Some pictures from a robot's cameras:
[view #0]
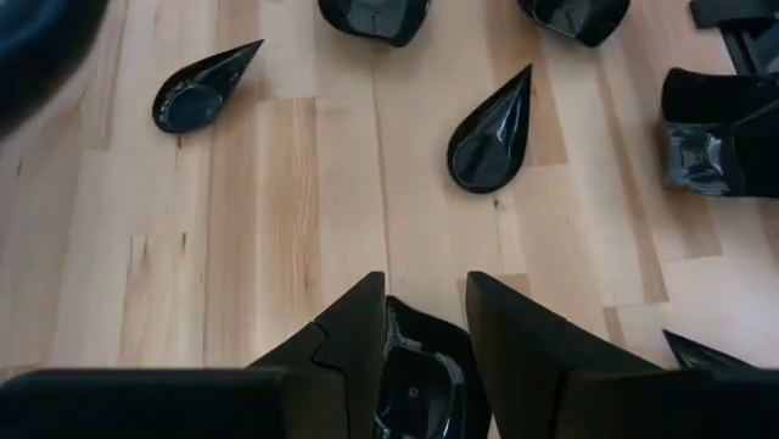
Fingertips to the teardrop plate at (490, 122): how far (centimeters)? about 19.4 cm
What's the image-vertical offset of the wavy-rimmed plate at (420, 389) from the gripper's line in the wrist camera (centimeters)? down: 11.3 cm
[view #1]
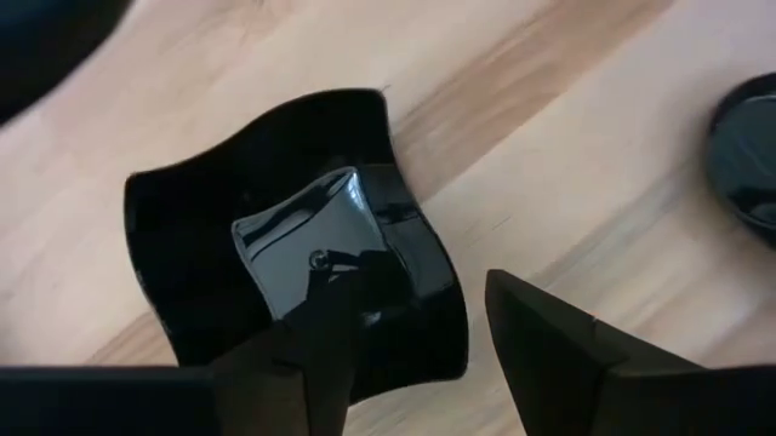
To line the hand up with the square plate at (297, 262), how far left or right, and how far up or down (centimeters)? left: 3.7 cm, up: 0.5 cm
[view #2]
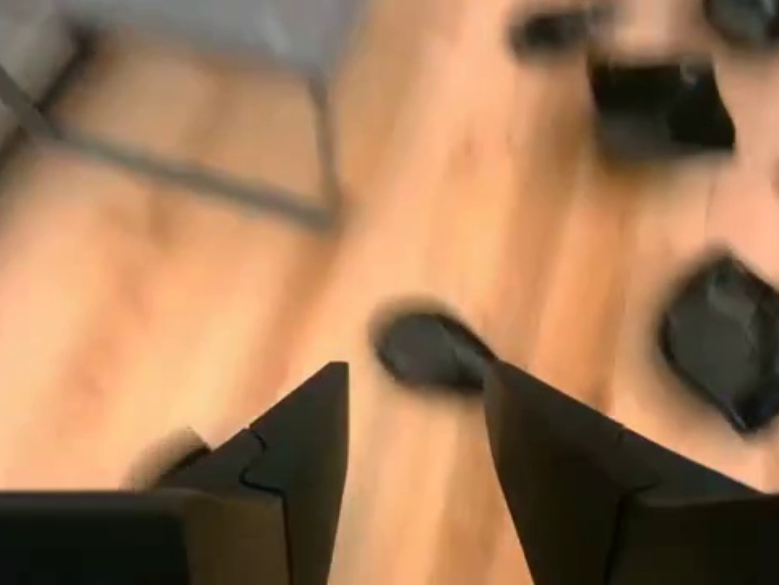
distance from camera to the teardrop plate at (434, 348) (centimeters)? about 29.4 cm
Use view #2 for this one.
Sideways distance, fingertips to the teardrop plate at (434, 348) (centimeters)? right: 2.4 cm
